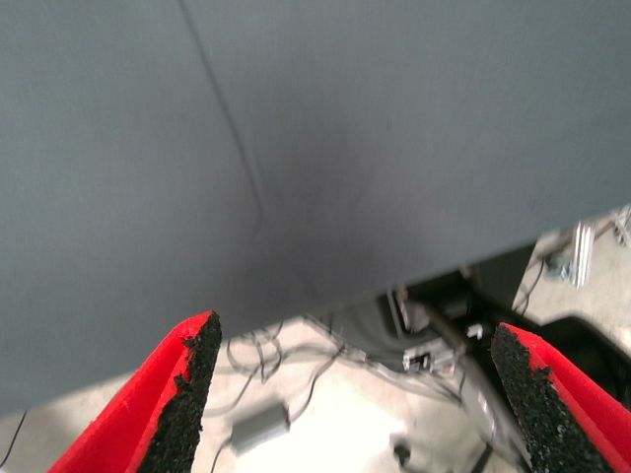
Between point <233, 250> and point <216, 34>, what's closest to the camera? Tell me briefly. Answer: Point <216, 34>, it seems.
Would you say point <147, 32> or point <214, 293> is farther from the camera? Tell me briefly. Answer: Point <214, 293> is the more distant one.
